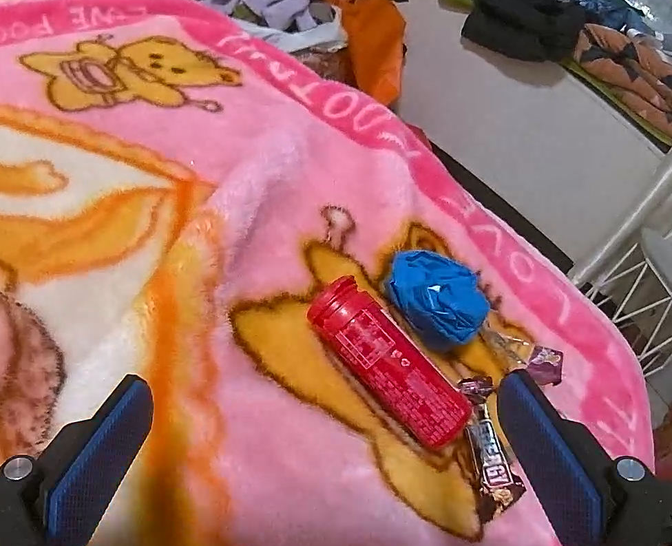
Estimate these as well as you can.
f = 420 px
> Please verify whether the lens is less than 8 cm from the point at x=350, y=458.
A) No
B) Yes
A)
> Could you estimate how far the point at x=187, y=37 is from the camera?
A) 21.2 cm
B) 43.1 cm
B)
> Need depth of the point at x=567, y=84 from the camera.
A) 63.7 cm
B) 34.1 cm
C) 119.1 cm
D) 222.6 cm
C)
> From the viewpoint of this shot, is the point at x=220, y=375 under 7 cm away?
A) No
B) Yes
A)
